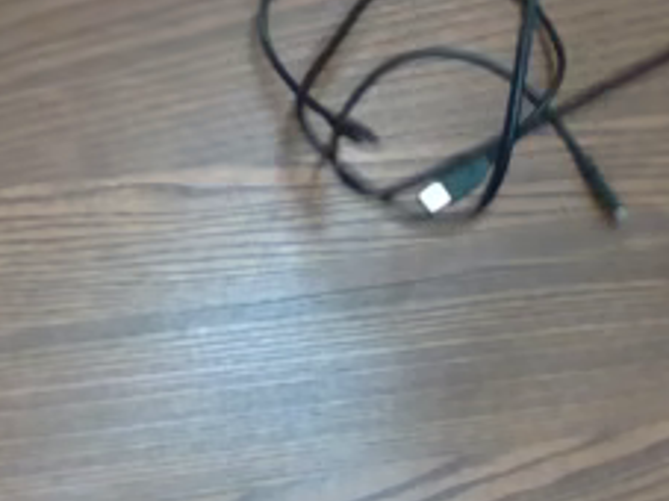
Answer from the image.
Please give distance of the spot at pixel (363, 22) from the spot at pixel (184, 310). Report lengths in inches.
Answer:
About 7.3 inches.
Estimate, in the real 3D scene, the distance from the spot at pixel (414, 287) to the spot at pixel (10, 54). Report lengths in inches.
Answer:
9.5 inches or so.
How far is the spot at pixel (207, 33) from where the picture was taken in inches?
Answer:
Estimated at 20.2 inches.
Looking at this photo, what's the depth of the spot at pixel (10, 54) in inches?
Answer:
Depth: 19.6 inches.
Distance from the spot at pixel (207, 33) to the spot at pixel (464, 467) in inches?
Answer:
Looks like 10.3 inches.
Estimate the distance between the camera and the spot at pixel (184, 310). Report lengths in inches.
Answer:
Roughly 18.7 inches from the viewpoint.
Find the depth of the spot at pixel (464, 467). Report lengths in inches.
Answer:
Maybe 18.5 inches.
